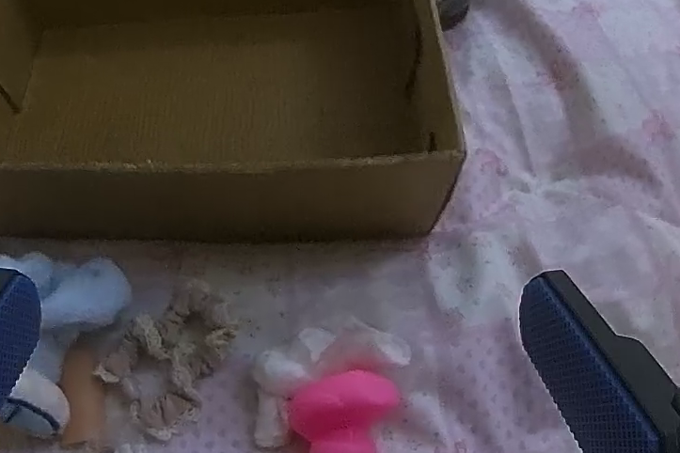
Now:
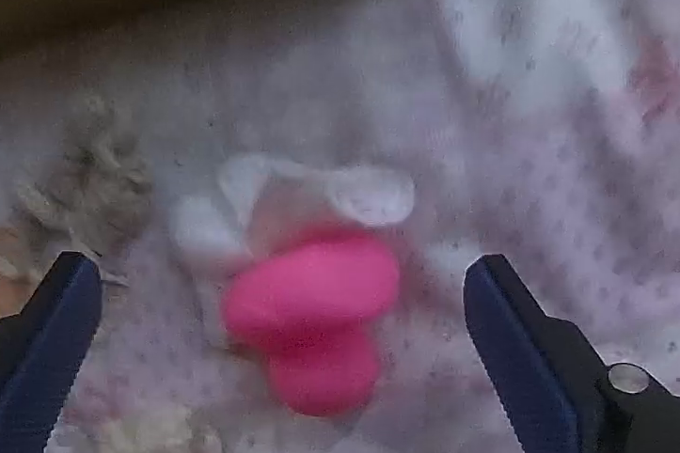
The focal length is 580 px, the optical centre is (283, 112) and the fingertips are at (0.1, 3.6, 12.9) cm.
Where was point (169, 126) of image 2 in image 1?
[251, 311]
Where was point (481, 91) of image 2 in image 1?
[447, 313]
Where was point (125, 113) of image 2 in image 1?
[226, 296]
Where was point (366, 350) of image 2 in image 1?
[372, 444]
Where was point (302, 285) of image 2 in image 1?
[352, 386]
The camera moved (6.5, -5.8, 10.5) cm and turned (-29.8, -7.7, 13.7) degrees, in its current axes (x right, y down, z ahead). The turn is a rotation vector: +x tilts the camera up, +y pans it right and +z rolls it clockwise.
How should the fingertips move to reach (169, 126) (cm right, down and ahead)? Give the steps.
Same point in image 1: (251, 311)
Lens distortion: small
With the camera's turn undone = (251, 311) rotated by (29.8, 7.7, -13.7) degrees = (340, -4)
Disparity in x = 340 − 169 = 171 px
Pixels from centre = 340 − 283 = 57 px
Depth = (focal length × move right − pixels from centre × move ahead) / disparity = (580 × 6.5 − 57 × 10.5) / 171 = (3770 − 598.5) / 171 = 3171.5 / 171 = 18.5 cm
Right of the camera = (x − centre x) × depth / focal length = (169 − 283) × 18.5 / 580 = -3.6 cm
Down from the camera = (y − centre y) × depth / focal length = (126 − 112) × 18.5 / 580 = 0.4 cm
From the fingertips = (right, down, depth) − fingertips = (-3.6, 0.4, 18.5) − (0.1, 3.6, 12.9) = (-3.7, -3.2, 5.6) cm
Would closing now pinch that exact spot? no
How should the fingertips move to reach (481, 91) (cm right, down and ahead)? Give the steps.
Same point in image 1: (447, 313)
Lens distortion: too large to triangulate
Depth by eye ≈ 14.8 cm
Right of the camera ≈ 5.2 cm
Down from the camera ≈ -0.6 cm
From the fingertips = (right, down, depth) − fingertips = (5.2, -0.6, 14.8) − (0.1, 3.6, 12.9) = (5.1, -4.2, 1.9) cm
Would closing now pinch that exact spot? no
